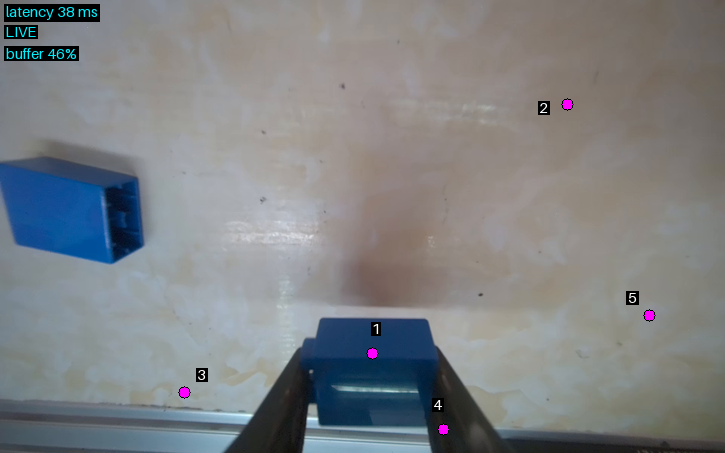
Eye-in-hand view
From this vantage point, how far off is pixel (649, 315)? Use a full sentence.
In this image, the depth of pixel (649, 315) is roughly 4.8 inches.
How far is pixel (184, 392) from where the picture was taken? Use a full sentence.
Along the camera's viewing axis, pixel (184, 392) is 5.8 inches out.
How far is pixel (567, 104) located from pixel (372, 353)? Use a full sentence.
As the crow flies, pixel (567, 104) to pixel (372, 353) is 4.2 inches.
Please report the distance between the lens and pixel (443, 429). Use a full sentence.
Looking through the camera, pixel (443, 429) is about 2.7 inches away.
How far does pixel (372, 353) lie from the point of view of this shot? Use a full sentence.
Looking through the camera, pixel (372, 353) is about 3.1 inches away.
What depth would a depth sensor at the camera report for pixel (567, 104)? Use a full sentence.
The scene depth at pixel (567, 104) is 3.7 inches.
